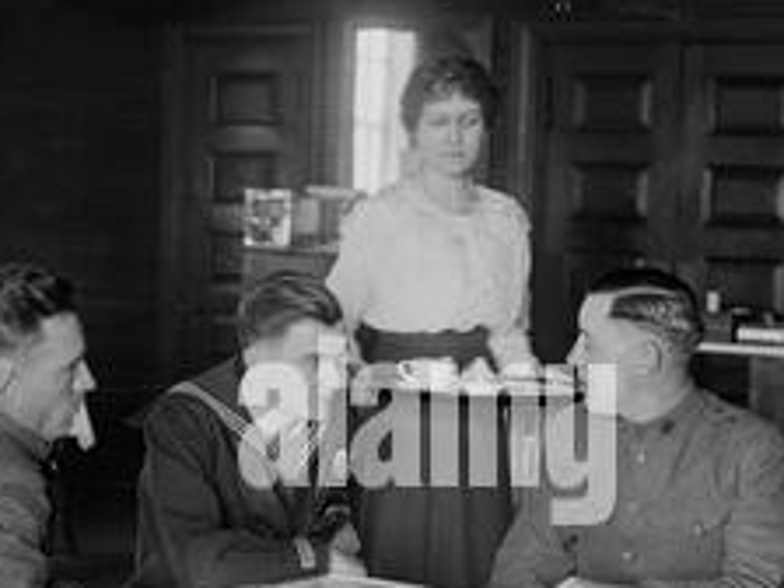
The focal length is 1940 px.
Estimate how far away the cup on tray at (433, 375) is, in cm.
530.5
